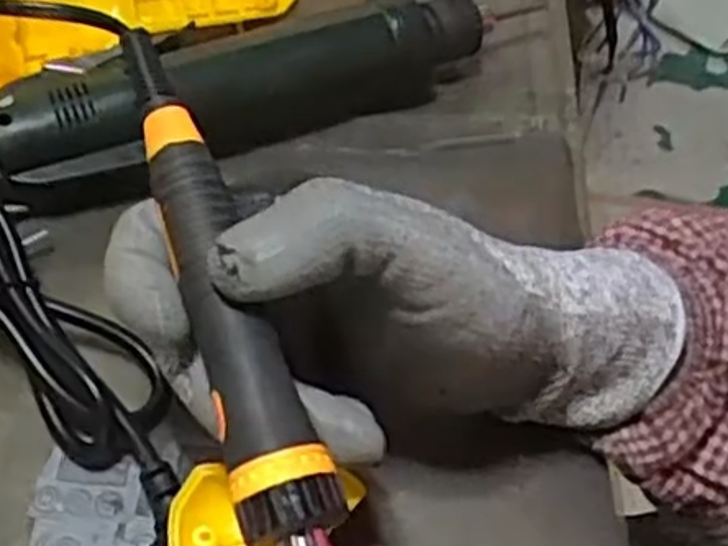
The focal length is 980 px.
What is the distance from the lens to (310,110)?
0.41 metres

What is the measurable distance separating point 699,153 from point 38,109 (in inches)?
50.33

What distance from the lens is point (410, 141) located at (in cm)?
40.9

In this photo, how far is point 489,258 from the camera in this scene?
257 mm

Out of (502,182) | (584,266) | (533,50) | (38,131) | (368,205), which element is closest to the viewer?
(368,205)

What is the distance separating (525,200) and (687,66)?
50.81 inches

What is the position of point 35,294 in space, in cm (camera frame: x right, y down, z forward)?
(-11.1, 0.7, 32.2)

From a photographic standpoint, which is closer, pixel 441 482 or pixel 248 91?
pixel 441 482

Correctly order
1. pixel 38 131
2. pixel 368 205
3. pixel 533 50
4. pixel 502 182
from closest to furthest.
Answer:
pixel 368 205, pixel 38 131, pixel 502 182, pixel 533 50

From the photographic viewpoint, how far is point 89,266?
14.68 inches

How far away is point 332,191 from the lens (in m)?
0.23

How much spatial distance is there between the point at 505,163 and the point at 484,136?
17mm

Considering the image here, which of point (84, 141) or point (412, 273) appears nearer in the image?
point (412, 273)

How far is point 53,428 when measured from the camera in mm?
316

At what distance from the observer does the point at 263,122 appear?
40.5cm

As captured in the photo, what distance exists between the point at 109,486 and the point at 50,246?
4.12 inches

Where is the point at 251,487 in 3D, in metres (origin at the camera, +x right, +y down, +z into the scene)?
(-0.025, 0.048, 0.220)

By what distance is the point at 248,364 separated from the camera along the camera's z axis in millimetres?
230

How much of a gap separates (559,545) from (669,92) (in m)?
1.34

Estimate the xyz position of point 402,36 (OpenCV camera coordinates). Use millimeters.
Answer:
(16, -98, 410)

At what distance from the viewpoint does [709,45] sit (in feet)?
5.21

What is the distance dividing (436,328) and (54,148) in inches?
7.19
